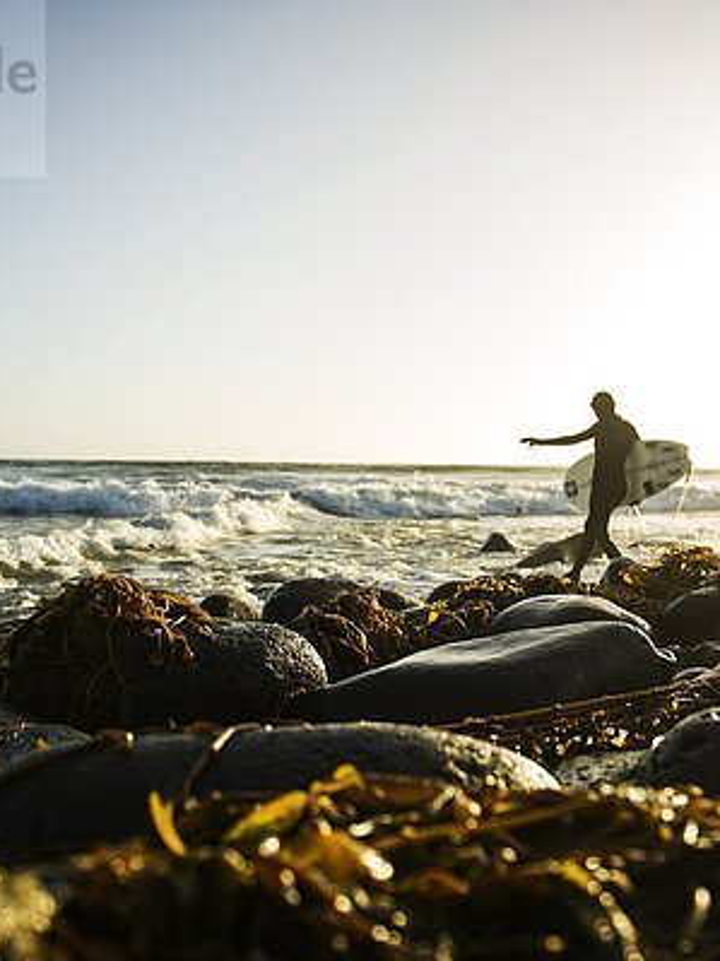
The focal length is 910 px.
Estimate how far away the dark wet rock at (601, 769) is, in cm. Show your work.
Endpoints: (554, 772), (645, 766)
Real size ≈ 31.1 cm
Apparent size = √((645 − 554)² + (772 − 766)²) = 91 px
Depth = focal length × real size / apparent size = 910 × 31.1 / 91 = 311.0 cm
